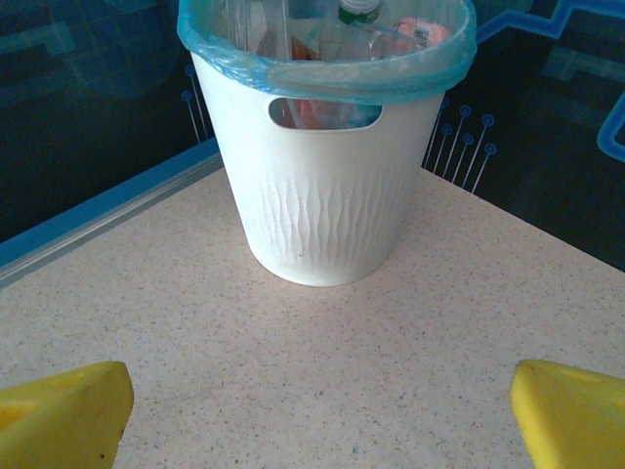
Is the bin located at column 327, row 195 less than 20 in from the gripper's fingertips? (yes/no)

Yes.

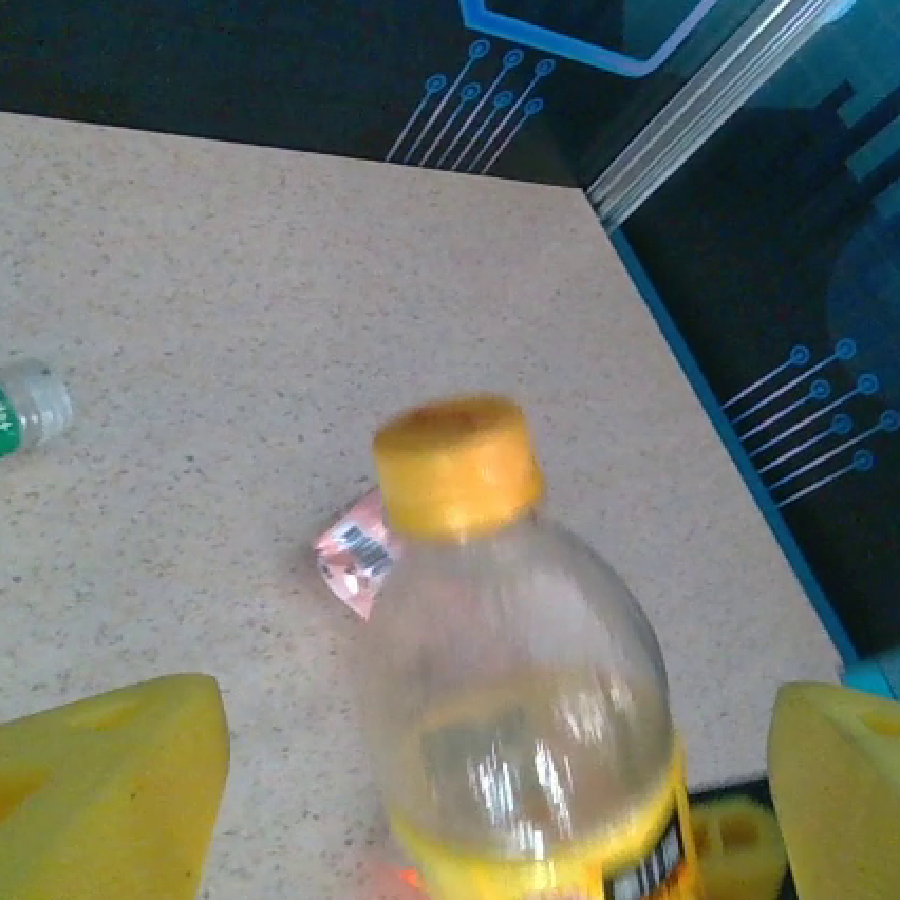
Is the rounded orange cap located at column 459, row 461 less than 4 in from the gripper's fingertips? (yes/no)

Yes.

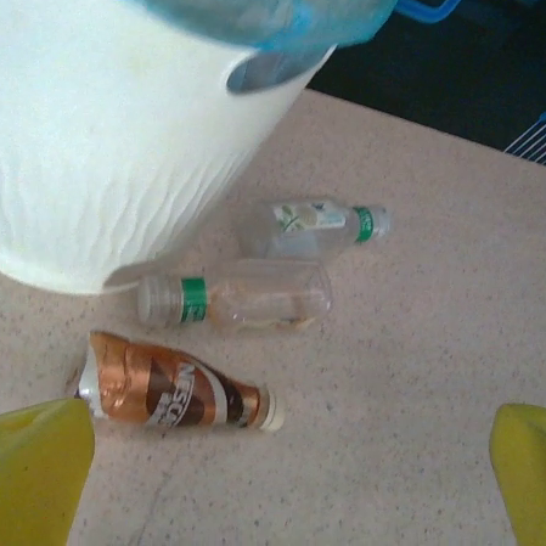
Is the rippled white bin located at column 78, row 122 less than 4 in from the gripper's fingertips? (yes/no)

No.

